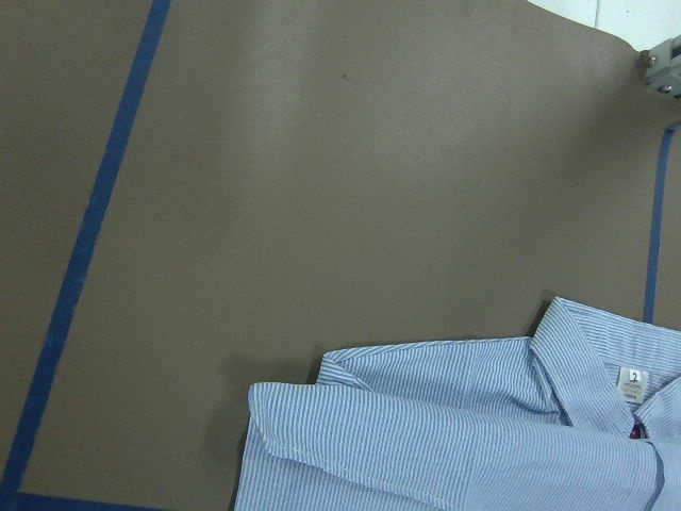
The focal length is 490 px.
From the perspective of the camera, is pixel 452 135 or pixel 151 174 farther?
pixel 452 135

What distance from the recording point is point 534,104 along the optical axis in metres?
0.374

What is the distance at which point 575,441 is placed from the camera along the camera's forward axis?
326 millimetres

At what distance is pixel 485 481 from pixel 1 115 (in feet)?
1.156

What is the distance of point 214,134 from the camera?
29.8 centimetres

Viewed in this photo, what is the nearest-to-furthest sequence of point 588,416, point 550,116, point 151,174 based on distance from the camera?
point 151,174 < point 588,416 < point 550,116

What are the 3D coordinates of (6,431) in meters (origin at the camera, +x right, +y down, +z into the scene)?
(-0.168, 0.087, 0.247)

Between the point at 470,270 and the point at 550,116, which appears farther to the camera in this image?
the point at 550,116

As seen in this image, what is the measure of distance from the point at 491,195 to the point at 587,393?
0.514 feet

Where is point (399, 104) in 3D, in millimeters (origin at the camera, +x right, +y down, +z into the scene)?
(40, -105, 339)

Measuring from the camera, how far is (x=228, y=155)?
29.9cm

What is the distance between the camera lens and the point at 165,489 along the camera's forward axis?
26.5cm

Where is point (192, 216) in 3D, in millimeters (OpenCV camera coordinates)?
(-87, -24, 288)

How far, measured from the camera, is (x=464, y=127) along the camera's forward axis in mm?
353

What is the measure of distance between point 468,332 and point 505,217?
8.8 centimetres

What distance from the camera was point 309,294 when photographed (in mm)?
303

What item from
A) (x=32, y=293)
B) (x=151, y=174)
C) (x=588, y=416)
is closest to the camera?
(x=32, y=293)

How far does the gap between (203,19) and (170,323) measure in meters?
0.186

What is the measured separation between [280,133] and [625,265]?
279 millimetres

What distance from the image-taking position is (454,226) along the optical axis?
340mm

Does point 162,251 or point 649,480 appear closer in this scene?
point 162,251

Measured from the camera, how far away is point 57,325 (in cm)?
26.0

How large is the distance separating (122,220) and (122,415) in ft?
0.347
